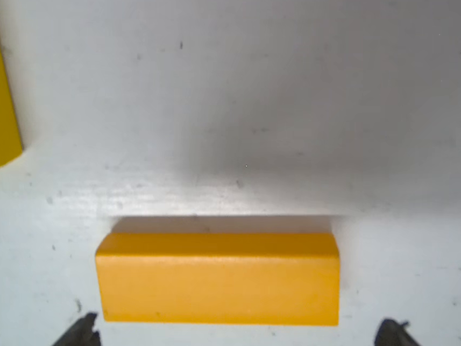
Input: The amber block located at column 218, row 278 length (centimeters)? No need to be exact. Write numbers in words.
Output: nine centimetres
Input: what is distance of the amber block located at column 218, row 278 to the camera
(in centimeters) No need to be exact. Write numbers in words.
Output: thirteen centimetres
